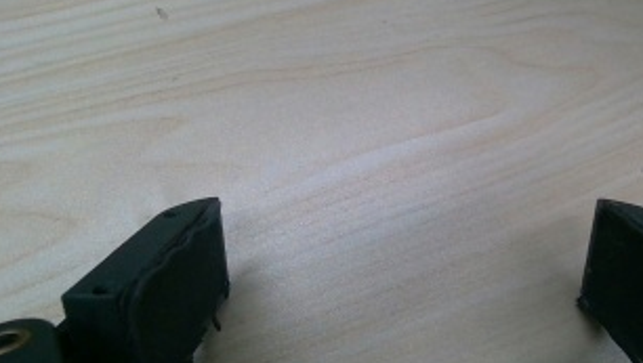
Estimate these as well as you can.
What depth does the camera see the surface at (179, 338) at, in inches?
3.0 inches

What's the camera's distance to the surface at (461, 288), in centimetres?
10.1 centimetres

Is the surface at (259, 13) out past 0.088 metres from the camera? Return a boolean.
true

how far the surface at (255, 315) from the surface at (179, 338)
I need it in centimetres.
2.8 centimetres

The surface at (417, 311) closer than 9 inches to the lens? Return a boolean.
true

